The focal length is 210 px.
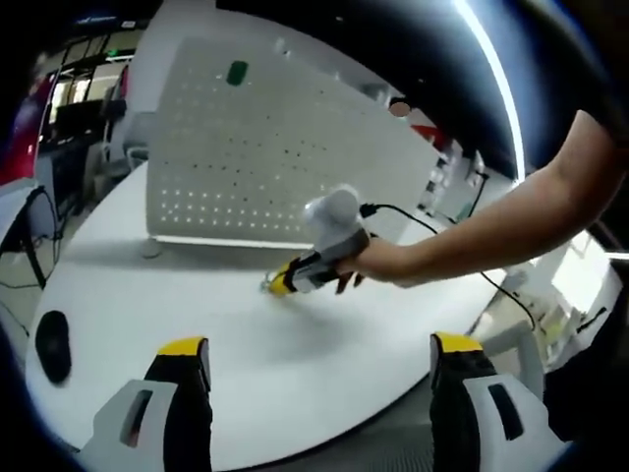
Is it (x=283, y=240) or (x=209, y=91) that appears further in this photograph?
(x=283, y=240)

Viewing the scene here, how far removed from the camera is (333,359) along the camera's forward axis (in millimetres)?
255

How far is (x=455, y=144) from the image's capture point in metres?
3.736

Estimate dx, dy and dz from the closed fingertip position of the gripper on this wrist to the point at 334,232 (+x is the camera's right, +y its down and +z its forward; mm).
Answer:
(22, -60, 109)

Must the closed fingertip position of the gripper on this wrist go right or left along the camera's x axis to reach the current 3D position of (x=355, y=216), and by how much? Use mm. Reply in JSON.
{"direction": "right", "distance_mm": 43}

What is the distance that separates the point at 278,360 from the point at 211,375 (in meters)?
0.086

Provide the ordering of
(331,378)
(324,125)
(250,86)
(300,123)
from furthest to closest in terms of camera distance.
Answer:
1. (324,125)
2. (300,123)
3. (250,86)
4. (331,378)

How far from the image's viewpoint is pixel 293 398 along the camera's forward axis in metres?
0.186

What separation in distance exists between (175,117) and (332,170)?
0.321 meters

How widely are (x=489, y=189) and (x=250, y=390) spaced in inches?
238.21

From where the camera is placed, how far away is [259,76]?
0.251 m

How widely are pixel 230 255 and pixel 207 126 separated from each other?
0.239 metres

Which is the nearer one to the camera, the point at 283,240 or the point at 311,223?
the point at 311,223

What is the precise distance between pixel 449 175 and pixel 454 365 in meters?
5.120

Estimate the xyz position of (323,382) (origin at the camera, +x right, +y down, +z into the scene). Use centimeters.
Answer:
(0.8, 17.5, 21.8)

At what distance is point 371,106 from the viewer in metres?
0.368

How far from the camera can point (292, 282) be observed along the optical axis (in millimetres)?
287

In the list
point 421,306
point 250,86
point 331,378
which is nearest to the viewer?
point 331,378

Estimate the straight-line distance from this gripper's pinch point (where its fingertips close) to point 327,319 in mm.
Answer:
213

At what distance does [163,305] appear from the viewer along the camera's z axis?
22.1 centimetres

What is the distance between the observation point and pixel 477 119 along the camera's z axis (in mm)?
2613

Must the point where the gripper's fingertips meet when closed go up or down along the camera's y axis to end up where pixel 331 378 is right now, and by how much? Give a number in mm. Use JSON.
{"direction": "down", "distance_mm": 125}

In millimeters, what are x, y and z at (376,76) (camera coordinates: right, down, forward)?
(966, -2684, 2525)

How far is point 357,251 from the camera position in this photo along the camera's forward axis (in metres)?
0.242

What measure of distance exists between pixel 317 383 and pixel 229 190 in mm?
336

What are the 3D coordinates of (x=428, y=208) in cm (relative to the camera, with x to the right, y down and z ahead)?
(243.0, -70.5, 411.9)

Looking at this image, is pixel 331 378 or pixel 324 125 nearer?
pixel 331 378
